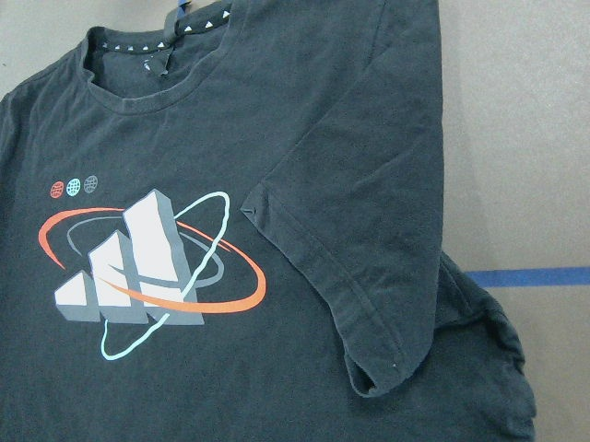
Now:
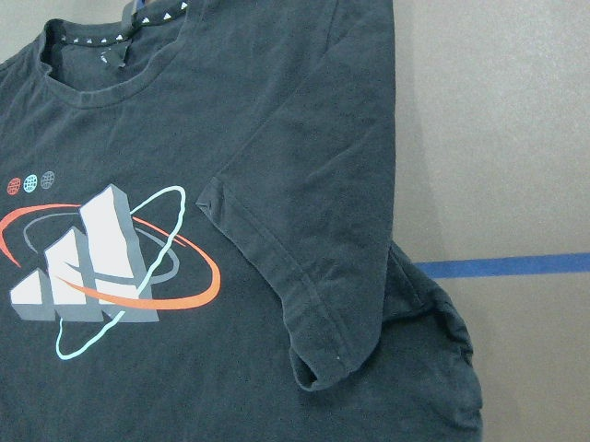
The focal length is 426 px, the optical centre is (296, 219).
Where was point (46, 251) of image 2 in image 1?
[90, 254]
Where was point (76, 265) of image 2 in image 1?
[121, 268]
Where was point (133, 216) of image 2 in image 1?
[177, 221]
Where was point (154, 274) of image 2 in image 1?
[199, 278]
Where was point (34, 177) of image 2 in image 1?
[77, 181]
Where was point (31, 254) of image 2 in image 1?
[75, 256]
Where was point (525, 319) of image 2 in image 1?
[577, 329]
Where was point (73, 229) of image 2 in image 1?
[117, 233]
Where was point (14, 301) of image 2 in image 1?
[58, 302]
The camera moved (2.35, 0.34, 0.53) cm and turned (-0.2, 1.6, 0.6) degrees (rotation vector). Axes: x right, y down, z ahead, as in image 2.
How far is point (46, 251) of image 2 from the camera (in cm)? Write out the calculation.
In image 1: (90, 254)
Lens distortion: small
Without the rotation = (90, 254) rotated by (0.2, -1.6, -0.6) degrees = (76, 255)
Shift in x = 76 - 46 = 30 px
Pixels from centre = 76 - 296 = -220 px
Depth = (focal length · move right - pixels from centre · move ahead) / shift = (426 · 2.35 - (-220) · 0.53) / 30 = (1001.1 - (-116.6)) / 30 = 1117.7 / 30 = 37.3 cm
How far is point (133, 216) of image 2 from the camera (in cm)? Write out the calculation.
In image 1: (177, 221)
Lens distortion: small
Without the rotation = (177, 221) rotated by (0.2, -1.6, -0.6) degrees = (164, 221)
Shift in x = 164 - 133 = 31 px
Pixels from centre = 164 - 296 = -132 px
Depth = (focal length · move right - pixels from centre · move ahead) / shift = (426 · 2.35 - (-132) · 0.53) / 31 = (1001.1 - (-69.96)) / 31 = 1071.06 / 31 = 34.6 cm
